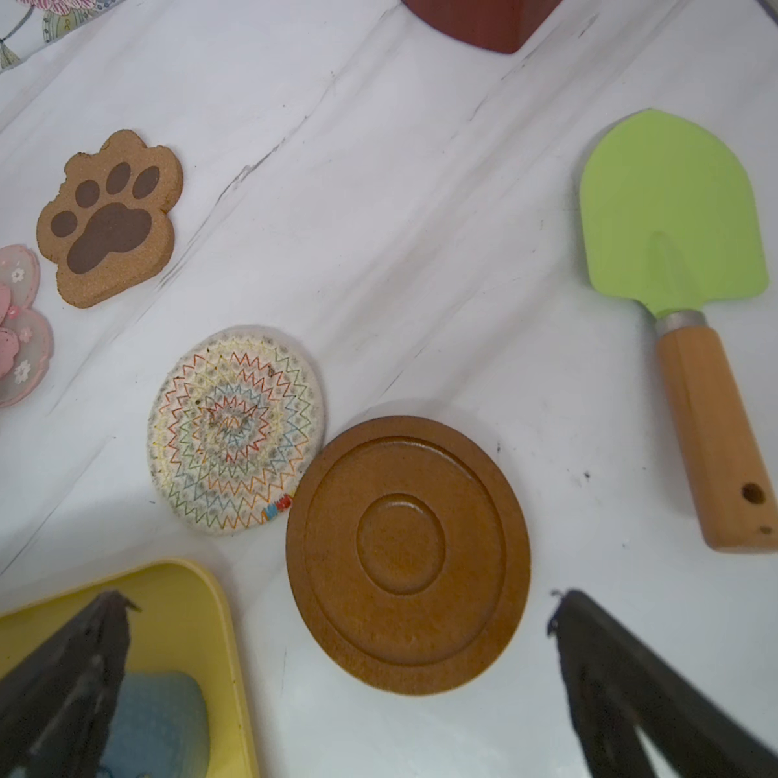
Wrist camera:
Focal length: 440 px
Question: How far apart are the wooden disc at 406,525 and the woven coaster at 238,414 in real space, point to point?
1. 18.0cm
2. 10.4cm
Answer: 2

Question: width of the wooden disc at 406,525?
1. 19.0cm
2. 6.2cm
3. 10.8cm
4. 3.5cm
Answer: 3

Question: What depth would a depth sensor at the camera report for the wooden disc at 406,525?
1. 12.8cm
2. 8.1cm
3. 20.3cm
4. 32.1cm
Answer: 3

